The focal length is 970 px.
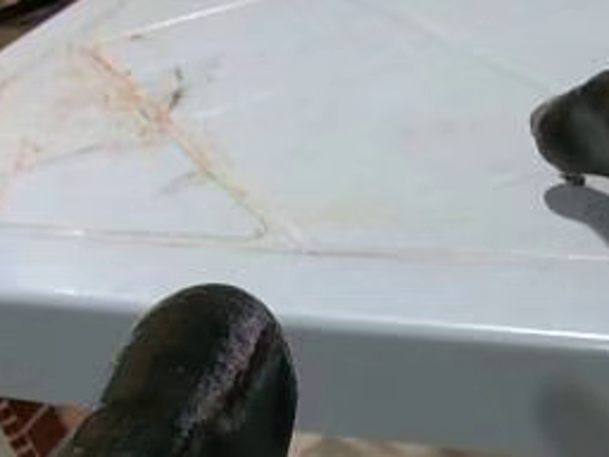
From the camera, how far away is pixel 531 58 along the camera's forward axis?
35.2 centimetres

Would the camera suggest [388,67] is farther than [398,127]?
Yes

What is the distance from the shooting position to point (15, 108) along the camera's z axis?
0.407 meters

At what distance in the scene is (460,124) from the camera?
318 mm

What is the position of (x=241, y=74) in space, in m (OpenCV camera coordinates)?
(-0.023, -0.059, 0.393)

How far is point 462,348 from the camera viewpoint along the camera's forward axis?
0.738 ft

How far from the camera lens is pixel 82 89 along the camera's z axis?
41.2 centimetres

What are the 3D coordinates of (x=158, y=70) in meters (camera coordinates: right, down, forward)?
(-0.058, -0.063, 0.415)

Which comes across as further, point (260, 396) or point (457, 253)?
point (457, 253)

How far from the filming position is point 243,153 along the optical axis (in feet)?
1.092

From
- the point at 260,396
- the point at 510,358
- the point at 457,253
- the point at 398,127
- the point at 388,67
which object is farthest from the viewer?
the point at 388,67

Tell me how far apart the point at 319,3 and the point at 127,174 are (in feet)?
0.506

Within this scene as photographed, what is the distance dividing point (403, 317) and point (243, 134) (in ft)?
0.430

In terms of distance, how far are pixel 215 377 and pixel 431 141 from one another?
23.7 centimetres

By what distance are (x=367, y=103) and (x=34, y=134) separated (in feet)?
0.412

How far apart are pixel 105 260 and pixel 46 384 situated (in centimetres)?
4.2

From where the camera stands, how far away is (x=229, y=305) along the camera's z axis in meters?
0.095

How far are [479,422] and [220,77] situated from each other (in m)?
0.207

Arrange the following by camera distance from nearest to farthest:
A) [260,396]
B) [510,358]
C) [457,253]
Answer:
[260,396] → [510,358] → [457,253]

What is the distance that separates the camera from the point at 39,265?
29.6 cm

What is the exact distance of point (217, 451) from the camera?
78 mm

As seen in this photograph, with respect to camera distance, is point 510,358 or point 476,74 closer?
point 510,358

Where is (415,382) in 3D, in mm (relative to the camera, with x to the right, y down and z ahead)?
(28, 39, 236)
